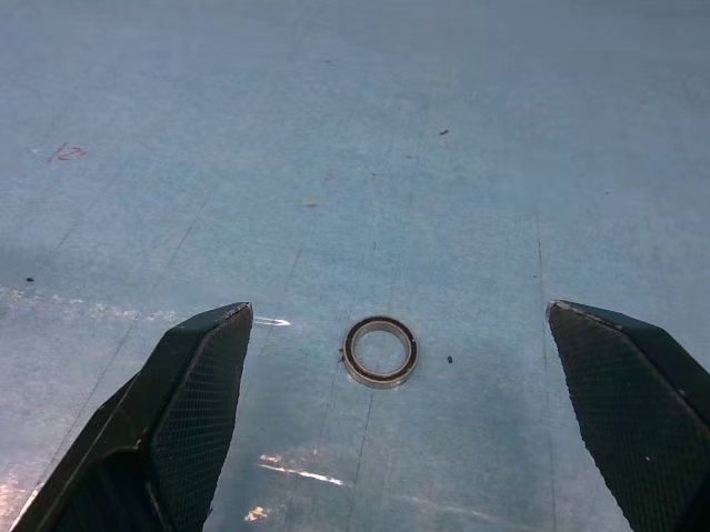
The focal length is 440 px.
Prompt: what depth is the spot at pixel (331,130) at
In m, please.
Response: Roughly 0.218 m from the viewpoint.

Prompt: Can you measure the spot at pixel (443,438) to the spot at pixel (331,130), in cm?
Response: roughly 15.4 cm

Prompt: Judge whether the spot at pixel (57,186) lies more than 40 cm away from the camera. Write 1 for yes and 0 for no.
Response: 0

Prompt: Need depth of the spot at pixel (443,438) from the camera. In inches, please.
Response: 5.0 in or so.

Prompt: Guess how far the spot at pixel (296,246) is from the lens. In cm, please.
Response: It's 16.9 cm away.

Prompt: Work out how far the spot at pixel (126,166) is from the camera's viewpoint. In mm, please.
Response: Its depth is about 192 mm.

